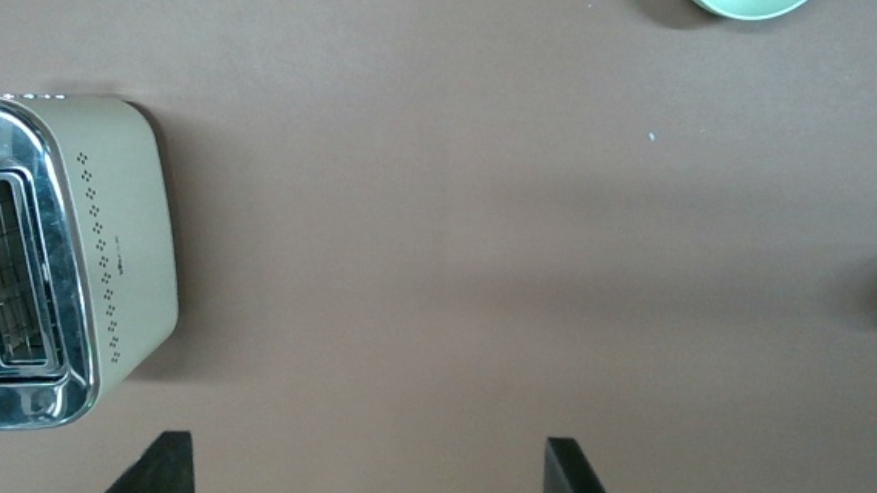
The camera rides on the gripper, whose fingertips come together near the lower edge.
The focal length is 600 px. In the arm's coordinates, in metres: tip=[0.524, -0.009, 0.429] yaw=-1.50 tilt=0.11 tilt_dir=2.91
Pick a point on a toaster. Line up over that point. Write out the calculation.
Toaster: at (48, 187)
Going straight down, the gripper lands at: (410, 223)
Error right in the picture ≈ -0.246 m
Error up in the picture ≈ 0.058 m
Picture right, in the arm's axes = (cos(yaw), sin(yaw)) = (cos(-1.50), sin(-1.50)) = (0.071, -0.997)
Picture up, in the arm's axes = (-sin(yaw), cos(yaw)) = (0.997, 0.071)
Move = error right × picture right + error up × picture up = -0.246 × (0.071, -0.997) + 0.058 × (0.997, 0.071) = (0.040, 0.249) m
Goal = tip + move = (0.524, -0.009) + (0.040, 0.249) = (0.564, 0.240) m
Distance to move = √(0.040² + 0.249²) = 0.252 m
Lined up to begin with (within 0.02 m)? 0.252 ≥ 0.02, so no
